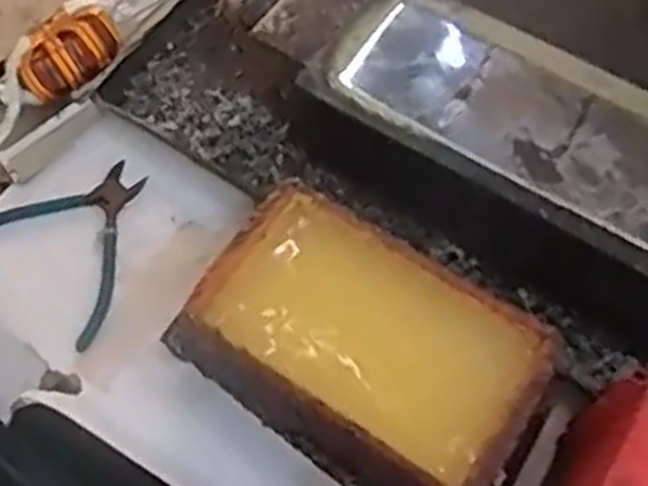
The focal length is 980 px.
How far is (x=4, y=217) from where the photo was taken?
693 millimetres

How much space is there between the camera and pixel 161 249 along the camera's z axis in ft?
2.336

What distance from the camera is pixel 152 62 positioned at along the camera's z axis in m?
0.785

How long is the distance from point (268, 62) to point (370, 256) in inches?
8.61

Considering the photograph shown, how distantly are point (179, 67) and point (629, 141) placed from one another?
13.15 inches

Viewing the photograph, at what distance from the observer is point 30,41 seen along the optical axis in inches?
28.60

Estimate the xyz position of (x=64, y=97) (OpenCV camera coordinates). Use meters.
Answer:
(-0.198, -0.112, 0.731)

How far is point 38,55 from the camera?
28.40 inches

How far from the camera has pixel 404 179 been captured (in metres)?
0.751

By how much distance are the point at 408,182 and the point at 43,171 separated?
10.70 inches

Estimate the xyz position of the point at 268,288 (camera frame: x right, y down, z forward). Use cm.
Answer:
(-3.6, 2.8, 62.8)

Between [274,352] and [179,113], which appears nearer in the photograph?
[274,352]

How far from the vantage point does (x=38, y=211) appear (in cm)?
70.3

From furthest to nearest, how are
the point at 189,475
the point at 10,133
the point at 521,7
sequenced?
1. the point at 521,7
2. the point at 10,133
3. the point at 189,475

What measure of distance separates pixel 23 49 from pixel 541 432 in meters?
0.456

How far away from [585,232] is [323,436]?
0.210 meters

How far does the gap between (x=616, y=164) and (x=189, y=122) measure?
303mm

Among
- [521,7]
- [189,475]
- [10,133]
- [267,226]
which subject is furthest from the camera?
[521,7]

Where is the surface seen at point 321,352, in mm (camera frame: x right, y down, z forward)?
(-3, 65, 607)

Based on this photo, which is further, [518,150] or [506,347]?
[518,150]

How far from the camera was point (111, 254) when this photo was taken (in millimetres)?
692

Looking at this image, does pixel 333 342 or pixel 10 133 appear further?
pixel 10 133

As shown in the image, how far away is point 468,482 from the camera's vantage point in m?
0.585
